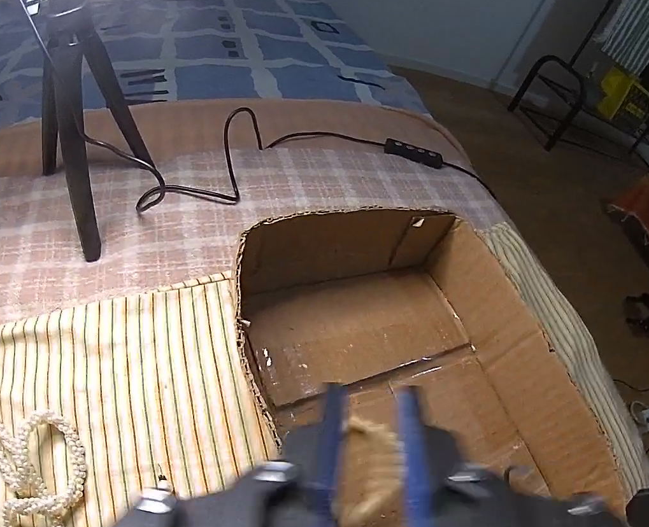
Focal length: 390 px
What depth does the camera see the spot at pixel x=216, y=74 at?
Around 50.8 cm
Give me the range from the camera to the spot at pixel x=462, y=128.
Around 139.0 cm
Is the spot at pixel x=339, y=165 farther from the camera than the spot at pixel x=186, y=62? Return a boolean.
False
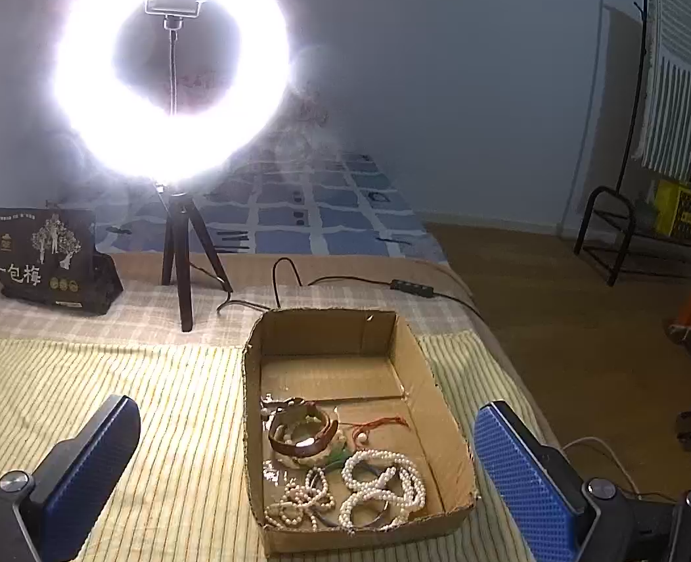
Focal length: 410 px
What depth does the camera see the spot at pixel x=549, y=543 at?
Around 6.5 cm
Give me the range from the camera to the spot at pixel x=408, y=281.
Around 68.7 cm
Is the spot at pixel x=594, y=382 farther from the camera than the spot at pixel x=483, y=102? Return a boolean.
False
